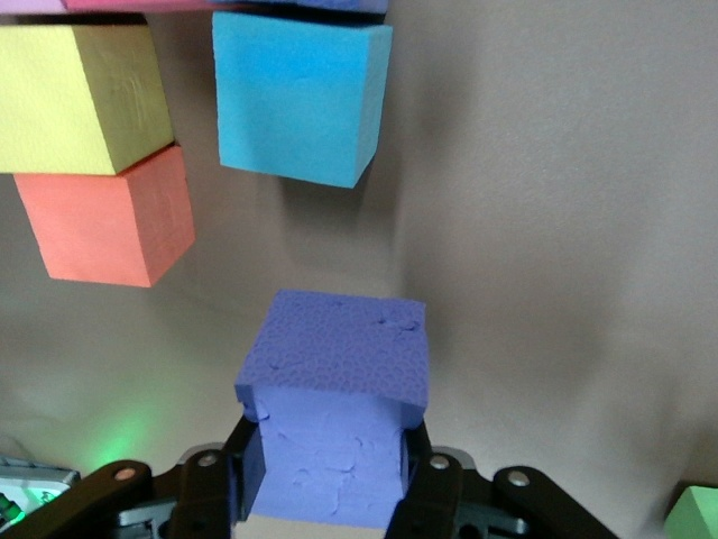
**What depth would a depth sensor at the camera report for the point at (573,238)?**
The camera is 23.4 cm from the point at (573,238).

**Can you estimate how far the point at (66,237) is from the point at (263,63)?**
About 14.3 cm.

**Which lies at a shorter distance from the camera: the point at (66,237) or the point at (171,352)?**
The point at (66,237), by the look of it.

**Roughly how far is the point at (70,421) from the point at (171,352) in the actual scene?**
I get 18.2 cm.

**i need the depth for the point at (35,336)**
Maybe 36.9 cm.

**How far away does the point at (70,421) sit from the point where this was shot?**
I'd estimate 42.9 cm.

